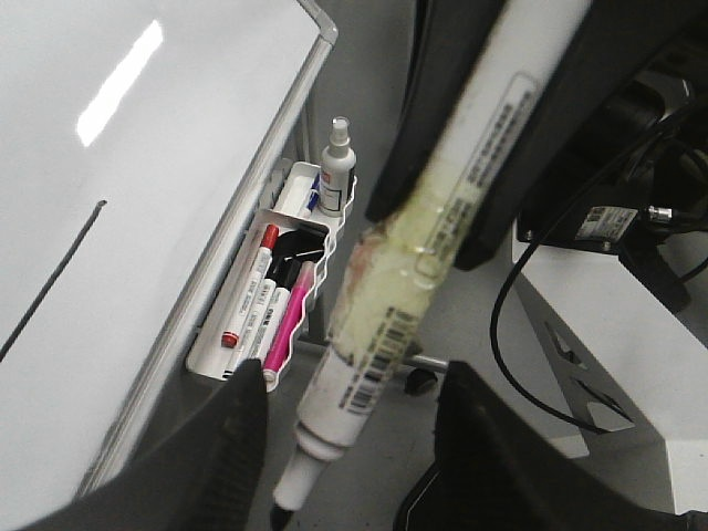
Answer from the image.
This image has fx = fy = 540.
Which is at less depth: the surface at (482, 493) or the surface at (42, 298)? Tell me briefly. -> The surface at (482, 493) is the nearer one.
What's the extra depth of the surface at (240, 323) beyond the surface at (423, 156)? Tell me briefly. -> It's 41.8 centimetres farther away.
From the camera, how far is the surface at (355, 481)? Tell me briefly. -> It's about 108.8 centimetres away.
Estimate depth: the surface at (311, 43). Tell me briefly. -> Estimated at 53.9 centimetres.
Estimate how far the surface at (336, 124) lies from the surface at (482, 493) in the physical scene. Tell me briefly. -> I get 52.0 centimetres.
the depth at the surface at (336, 124)? Tell me briefly. -> Looks like 57.6 centimetres.
If I drew a straight line from the surface at (311, 43) to the surface at (423, 156), how long would it be? Tell me briefly. -> The distance is about 47.2 centimetres.
